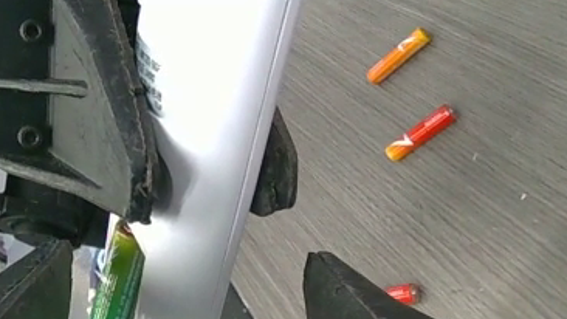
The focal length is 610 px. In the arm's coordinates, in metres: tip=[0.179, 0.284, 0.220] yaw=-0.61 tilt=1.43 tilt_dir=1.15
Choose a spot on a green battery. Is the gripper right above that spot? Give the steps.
Green battery: pixel (113, 304)
Spot straight below the gripper: (186, 256)
Gap right in the image ≈ -0.016 m
Gap up in the image ≈ -0.010 m
Image right, in the arm's axes = (cos(yaw), sin(yaw)) = (cos(-0.61), sin(-0.61)) = (0.820, -0.573)
Image up, in the arm's axes = (-sin(yaw), cos(yaw)) = (0.573, 0.820)
Move = gap right * image right + gap up * image up = -0.016 * (0.820, -0.573) + (-0.010) * (0.573, 0.820) = (-0.019, 0.001) m
New position = tip + move = (0.179, 0.284) + (-0.019, 0.001) = (0.160, 0.285) m
Distance to move = sqrt((-0.019)^2 + 0.001^2) = 0.019 m
Lined up (within 0.02 m)? 0.019 < 0.02, so yes
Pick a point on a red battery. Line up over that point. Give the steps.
Red battery: pixel (445, 115)
Spot straight below the gripper: (186, 256)
Gap right in the image ≈ -0.023 m (measured in the arm's xy plane; from this camera angle, the point appears right of the landing spot)
Gap up in the image ≈ 0.128 m
Image right, in the arm's axes = (cos(yaw), sin(yaw)) = (cos(-0.61), sin(-0.61)) = (0.820, -0.573)
Image up, in the arm's axes = (-sin(yaw), cos(yaw)) = (0.573, 0.820)
Move = gap right * image right + gap up * image up = -0.023 * (0.820, -0.573) + 0.128 * (0.573, 0.820) = (0.054, 0.118) m
New position = tip + move = (0.179, 0.284) + (0.054, 0.118) = (0.233, 0.402) m
Distance to move = sqrt(0.054^2 + 0.118^2) = 0.130 m
Lined up already (within 0.02 m)? 0.130 >= 0.02, so no
